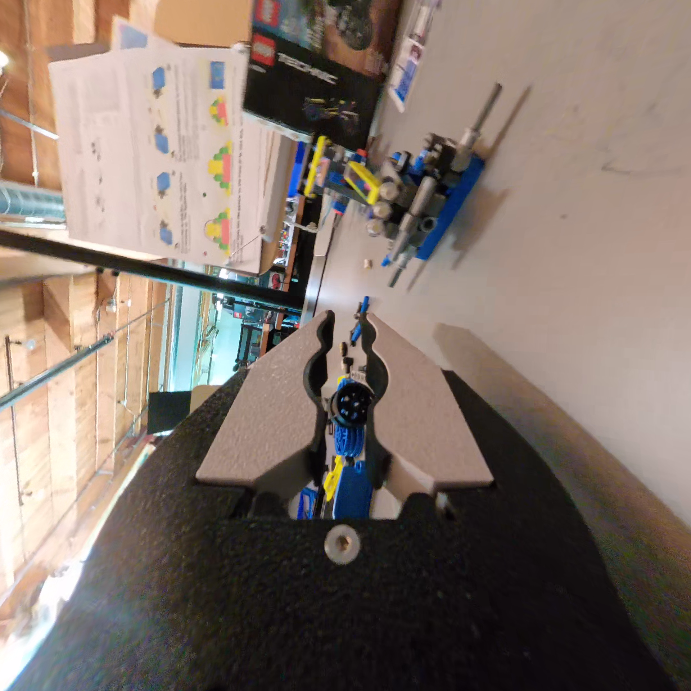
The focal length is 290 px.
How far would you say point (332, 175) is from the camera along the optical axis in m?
0.27

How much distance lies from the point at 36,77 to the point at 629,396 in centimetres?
514.4

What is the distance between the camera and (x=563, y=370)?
0.09 meters

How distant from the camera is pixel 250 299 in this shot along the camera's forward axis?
0.87 metres

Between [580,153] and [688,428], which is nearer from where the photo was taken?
[688,428]

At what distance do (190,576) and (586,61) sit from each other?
0.17m

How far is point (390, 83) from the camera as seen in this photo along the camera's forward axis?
0.30m

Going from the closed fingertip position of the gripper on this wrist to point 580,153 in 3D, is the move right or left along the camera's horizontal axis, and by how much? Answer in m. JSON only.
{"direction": "right", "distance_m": 0.075}

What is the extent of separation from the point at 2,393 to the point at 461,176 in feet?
16.25

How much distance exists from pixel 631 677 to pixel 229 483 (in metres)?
0.07

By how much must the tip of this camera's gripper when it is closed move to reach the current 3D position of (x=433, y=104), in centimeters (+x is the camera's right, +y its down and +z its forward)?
(6.1, -15.1, 4.6)

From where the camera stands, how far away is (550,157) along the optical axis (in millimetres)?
103

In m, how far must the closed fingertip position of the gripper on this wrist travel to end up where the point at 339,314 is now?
0.20

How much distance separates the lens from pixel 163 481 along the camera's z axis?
64 mm

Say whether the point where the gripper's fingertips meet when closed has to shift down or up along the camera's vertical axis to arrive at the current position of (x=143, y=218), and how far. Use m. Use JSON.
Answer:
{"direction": "up", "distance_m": 0.197}

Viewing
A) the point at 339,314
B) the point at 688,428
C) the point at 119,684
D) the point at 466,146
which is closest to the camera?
the point at 119,684

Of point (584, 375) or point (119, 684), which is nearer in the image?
point (119, 684)

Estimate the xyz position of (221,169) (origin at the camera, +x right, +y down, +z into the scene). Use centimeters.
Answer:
(-18.2, -25.8, 42.5)

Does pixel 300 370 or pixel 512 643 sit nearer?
pixel 512 643

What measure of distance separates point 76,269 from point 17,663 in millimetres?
4504

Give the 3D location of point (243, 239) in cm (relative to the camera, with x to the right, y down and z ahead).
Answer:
(-15.6, -16.2, 44.2)

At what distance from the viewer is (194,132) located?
422mm

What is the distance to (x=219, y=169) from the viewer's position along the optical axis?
42.6 cm

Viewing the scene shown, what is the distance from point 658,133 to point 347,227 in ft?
1.12

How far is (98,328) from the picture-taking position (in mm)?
4928

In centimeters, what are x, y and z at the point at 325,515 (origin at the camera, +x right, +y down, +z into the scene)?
(-1.7, 14.8, 25.2)

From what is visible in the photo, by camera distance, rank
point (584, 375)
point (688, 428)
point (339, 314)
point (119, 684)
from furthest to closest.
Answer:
point (339, 314) → point (584, 375) → point (688, 428) → point (119, 684)
